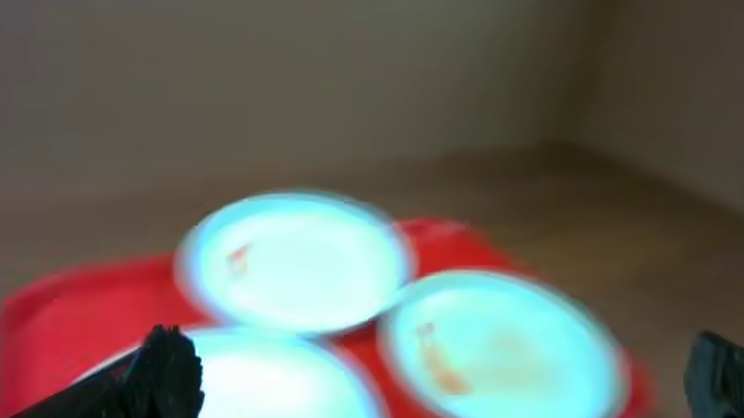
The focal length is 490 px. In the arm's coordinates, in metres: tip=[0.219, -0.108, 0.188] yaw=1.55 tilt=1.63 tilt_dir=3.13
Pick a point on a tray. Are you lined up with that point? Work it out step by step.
Tray: at (62, 320)
Spot straight below the gripper: below the picture
Offset right in the picture ≈ -0.229 m
Offset up in the picture ≈ 0.202 m
Picture right, in the arm's axes = (cos(yaw), sin(yaw)) = (cos(1.55), sin(1.55)) = (0.021, 1.000)
Picture up, in the arm's axes = (-sin(yaw), cos(yaw)) = (-1.000, 0.021)
Move = offset right · picture right + offset up · picture up = -0.229 · (0.021, 1.000) + 0.202 · (-1.000, 0.021) = (-0.207, -0.225) m
Target = tip + move = (0.219, -0.108) + (-0.207, -0.225) = (0.012, -0.333) m
Length of the move = √((-0.207)² + (-0.225)²) = 0.306 m
Lined up (within 0.02 m)? 0.306 ≥ 0.02, so no
